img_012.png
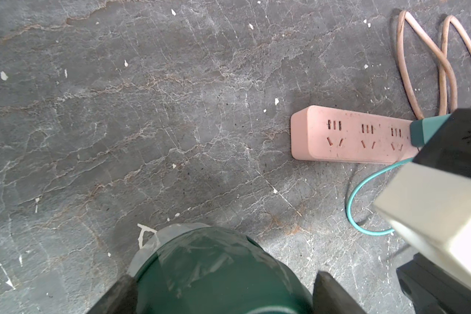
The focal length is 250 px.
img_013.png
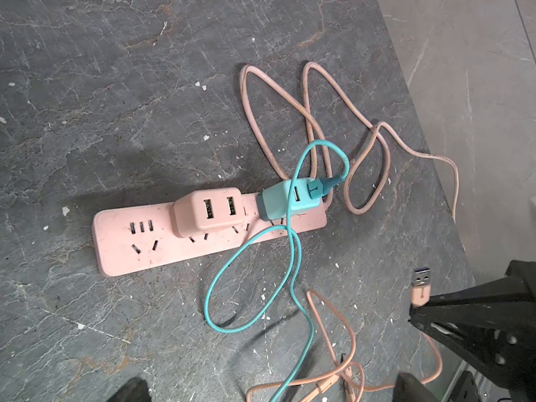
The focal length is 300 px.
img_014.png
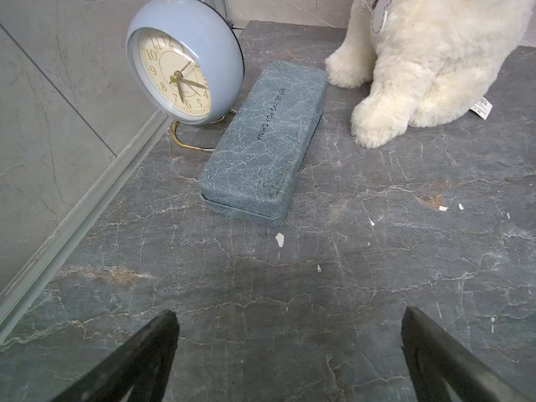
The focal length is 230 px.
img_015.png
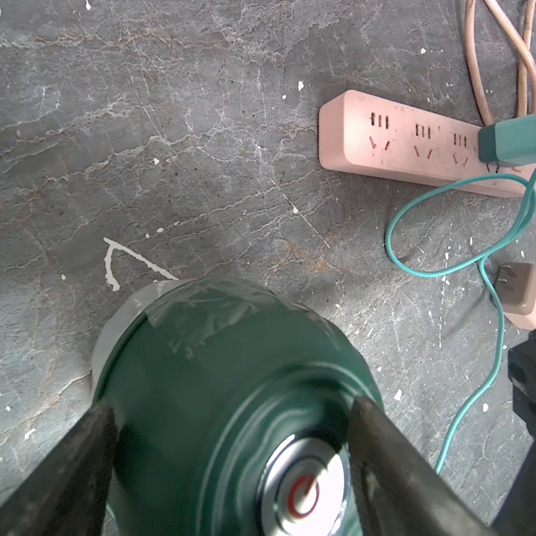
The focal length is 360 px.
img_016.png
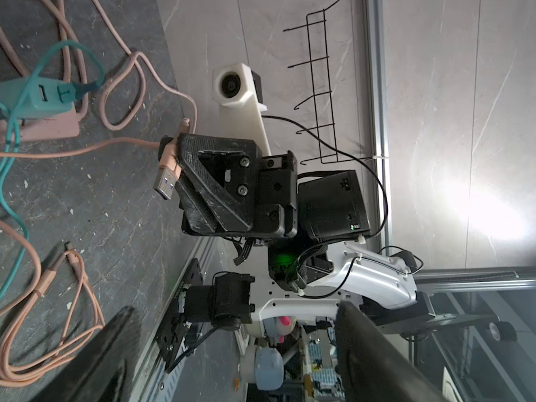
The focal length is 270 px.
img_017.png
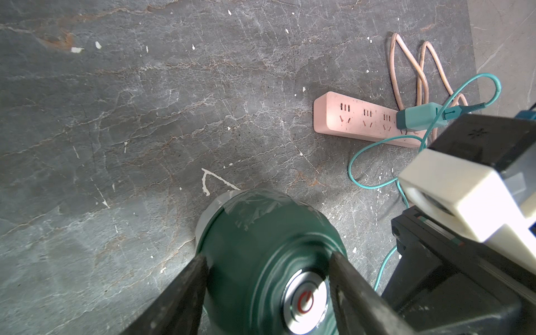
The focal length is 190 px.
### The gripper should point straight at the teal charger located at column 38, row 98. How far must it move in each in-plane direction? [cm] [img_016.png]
15.8cm left, then 3.7cm up

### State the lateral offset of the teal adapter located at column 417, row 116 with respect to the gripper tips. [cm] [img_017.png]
20.4cm right

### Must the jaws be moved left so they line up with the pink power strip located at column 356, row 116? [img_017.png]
No

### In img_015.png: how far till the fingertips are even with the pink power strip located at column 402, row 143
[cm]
About 17.3cm

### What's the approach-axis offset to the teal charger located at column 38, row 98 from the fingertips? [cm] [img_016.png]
About 15.5cm

